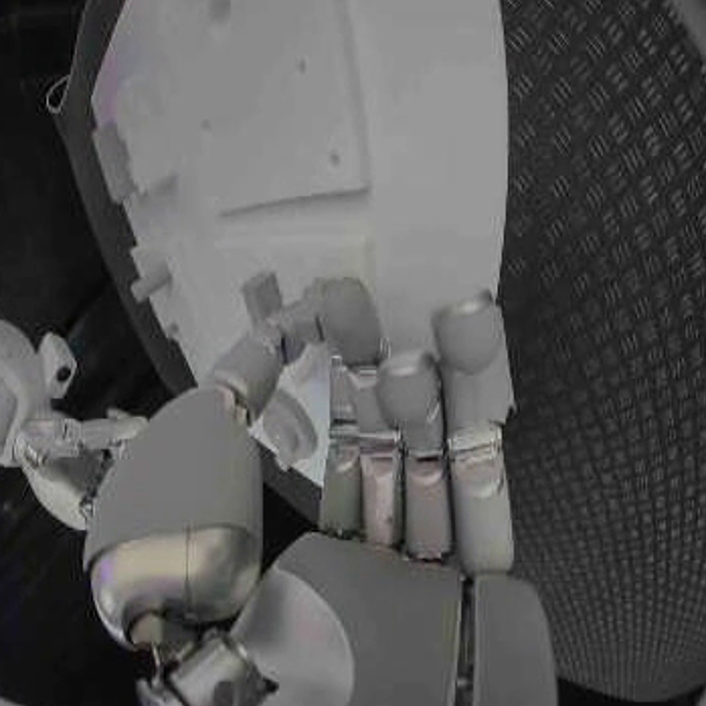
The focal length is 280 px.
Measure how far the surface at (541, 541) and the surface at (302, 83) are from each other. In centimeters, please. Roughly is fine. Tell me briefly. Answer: distance from the surface at (541, 541) to the surface at (302, 83) is roughly 23 cm
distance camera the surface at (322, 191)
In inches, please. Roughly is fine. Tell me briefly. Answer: From where the picture was taken, the surface at (322, 191) is about 4 in away.
